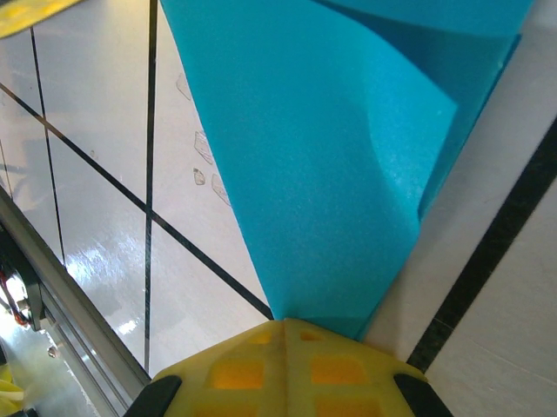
depth of the paper at column 331, row 156 -> 6.9 centimetres
Tell me the distance from the camera to the spot at pixel column 533, row 98. -> 4.7 centimetres
Which would the camera see as farther away: the spot at pixel column 331, row 134 or the spot at pixel column 102, row 89? -> the spot at pixel column 102, row 89
Find which of the spot at pixel column 293, row 240 and the spot at pixel column 108, row 180 lies farther from the camera. -> the spot at pixel column 108, row 180
